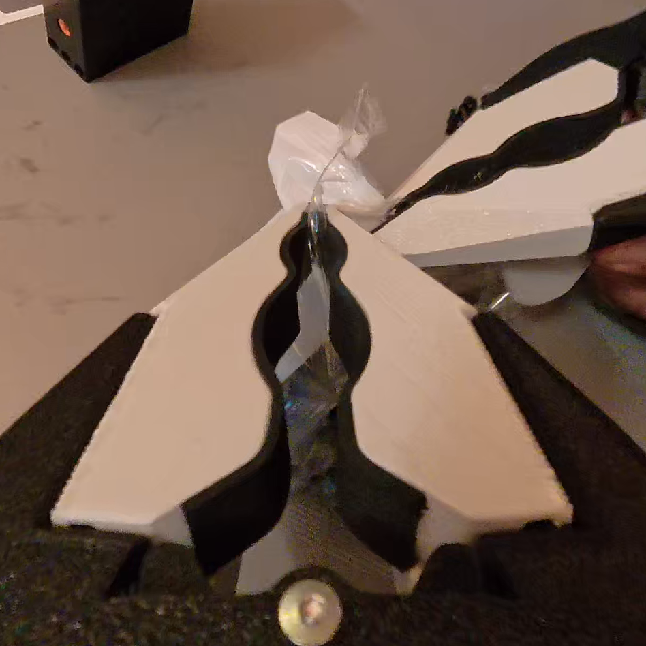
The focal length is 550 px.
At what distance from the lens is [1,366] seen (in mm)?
177

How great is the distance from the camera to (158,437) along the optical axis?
0.075 metres

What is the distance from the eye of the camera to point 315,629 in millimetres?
56

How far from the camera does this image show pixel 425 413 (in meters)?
0.079

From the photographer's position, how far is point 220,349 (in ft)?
0.290

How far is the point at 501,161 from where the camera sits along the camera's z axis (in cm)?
16.3

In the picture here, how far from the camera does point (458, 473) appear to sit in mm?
72
